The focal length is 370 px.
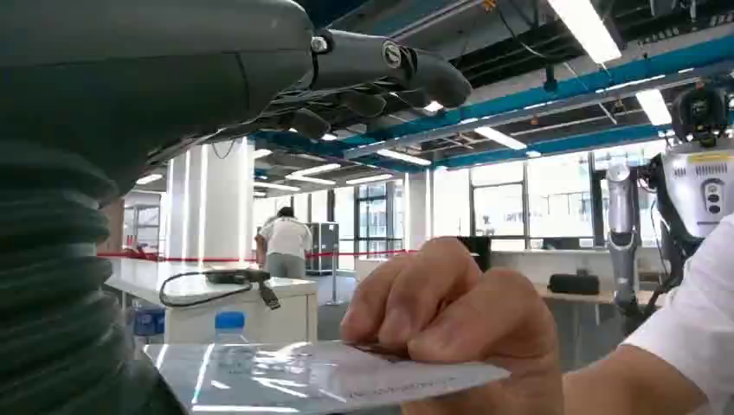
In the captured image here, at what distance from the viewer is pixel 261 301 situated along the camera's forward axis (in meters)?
0.461

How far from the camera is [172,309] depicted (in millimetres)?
409

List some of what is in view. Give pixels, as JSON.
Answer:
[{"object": "card", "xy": [319, 377]}]
